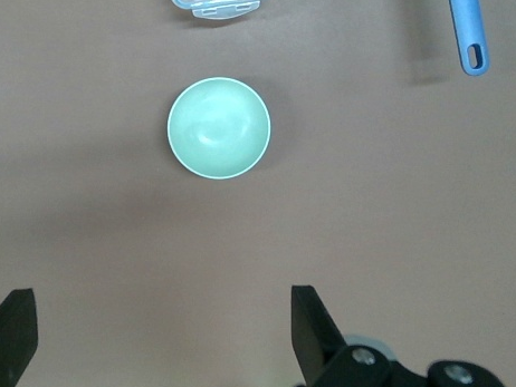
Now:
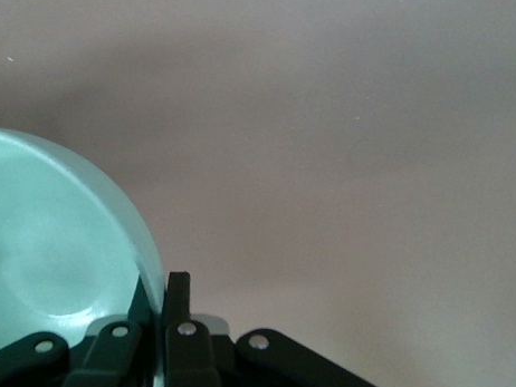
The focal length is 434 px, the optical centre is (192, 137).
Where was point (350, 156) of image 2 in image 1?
[151, 192]
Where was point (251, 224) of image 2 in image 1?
[88, 236]
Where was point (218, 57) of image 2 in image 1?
[69, 121]
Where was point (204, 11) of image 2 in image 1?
[62, 93]
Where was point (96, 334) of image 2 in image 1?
on the gripper
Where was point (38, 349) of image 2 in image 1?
on the gripper
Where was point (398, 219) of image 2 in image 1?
[184, 238]
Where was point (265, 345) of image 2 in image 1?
on the gripper
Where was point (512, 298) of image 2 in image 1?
[263, 301]
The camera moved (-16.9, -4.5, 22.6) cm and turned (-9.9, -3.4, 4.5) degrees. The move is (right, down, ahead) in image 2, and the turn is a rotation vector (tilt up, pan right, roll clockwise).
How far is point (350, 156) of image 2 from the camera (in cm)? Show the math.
In image 1: (151, 192)
Lens distortion: small
Corrected for the turn = (151, 192) rotated by (9.9, 3.4, -4.5) degrees = (179, 119)
Disparity in x = 179 - 350 = -171 px
Pixels from centre = 179 - 192 = -13 px
Depth = (focal length * move right - pixels from centre * move ahead) / disparity = (434 * (-16.9) - (-13) * 22.6) / (-171) = (-7334.6 - (-293.8)) / (-171) = -7040.8 / (-171) = 41.2 cm
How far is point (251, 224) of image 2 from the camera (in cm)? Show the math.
In image 1: (88, 236)
Lens distortion: small
Corrected for the turn = (88, 236) rotated by (9.9, 3.4, -4.5) degrees = (122, 165)
Disparity in x = 122 - 251 = -129 px
Pixels from centre = 122 - 192 = -70 px
Depth = (focal length * move right - pixels from centre * move ahead) / disparity = (434 * (-16.9) - (-70) * 22.6) / (-129) = (-7334.6 - (-1582)) / (-129) = -5752.6 / (-129) = 44.6 cm
